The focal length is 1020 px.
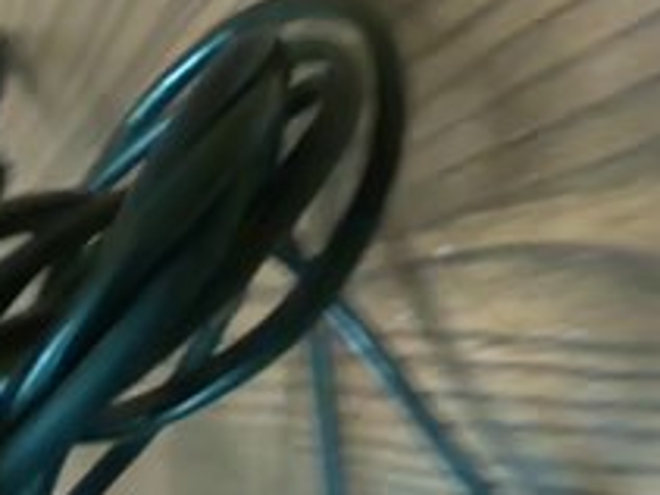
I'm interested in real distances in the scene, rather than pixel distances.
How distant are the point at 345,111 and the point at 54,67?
4.83 inches

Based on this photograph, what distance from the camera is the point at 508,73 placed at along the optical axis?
0.145m

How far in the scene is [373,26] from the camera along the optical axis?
0.531ft

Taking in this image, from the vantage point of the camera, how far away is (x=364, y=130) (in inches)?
6.70

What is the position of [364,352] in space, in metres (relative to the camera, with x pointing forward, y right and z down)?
(0.197, 0.006, 0.020)

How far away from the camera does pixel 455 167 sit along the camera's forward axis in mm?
160

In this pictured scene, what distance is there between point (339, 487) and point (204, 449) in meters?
0.059

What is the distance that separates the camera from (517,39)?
0.465ft

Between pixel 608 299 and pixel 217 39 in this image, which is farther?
pixel 217 39

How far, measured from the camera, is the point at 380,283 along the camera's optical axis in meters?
0.186

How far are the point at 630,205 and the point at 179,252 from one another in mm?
60

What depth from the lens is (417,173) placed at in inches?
6.60

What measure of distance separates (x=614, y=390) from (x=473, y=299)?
0.087 feet

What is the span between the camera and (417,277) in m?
0.178

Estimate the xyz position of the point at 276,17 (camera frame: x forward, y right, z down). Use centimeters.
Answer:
(17.8, -1.0, -4.1)

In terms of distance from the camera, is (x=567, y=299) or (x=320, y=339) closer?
(x=567, y=299)

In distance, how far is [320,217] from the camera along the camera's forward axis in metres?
0.191

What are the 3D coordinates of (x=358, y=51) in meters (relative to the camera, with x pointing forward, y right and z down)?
(0.166, 0.004, -0.032)

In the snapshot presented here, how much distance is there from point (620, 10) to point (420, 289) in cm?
6.6

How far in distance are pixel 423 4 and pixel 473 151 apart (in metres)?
0.023
